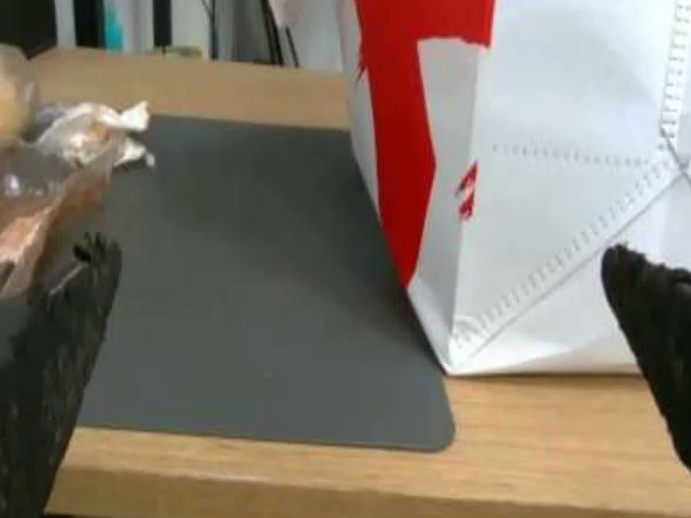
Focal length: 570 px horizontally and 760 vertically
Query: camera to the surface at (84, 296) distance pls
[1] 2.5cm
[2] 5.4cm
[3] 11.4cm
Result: 3
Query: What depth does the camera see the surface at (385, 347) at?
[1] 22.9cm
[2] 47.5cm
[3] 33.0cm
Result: 3
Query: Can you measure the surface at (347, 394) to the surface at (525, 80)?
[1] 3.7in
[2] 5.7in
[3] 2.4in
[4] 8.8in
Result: 2
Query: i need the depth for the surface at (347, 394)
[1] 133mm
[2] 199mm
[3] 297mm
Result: 3
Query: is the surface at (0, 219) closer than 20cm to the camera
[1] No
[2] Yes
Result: 1
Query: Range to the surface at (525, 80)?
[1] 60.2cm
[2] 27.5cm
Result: 2
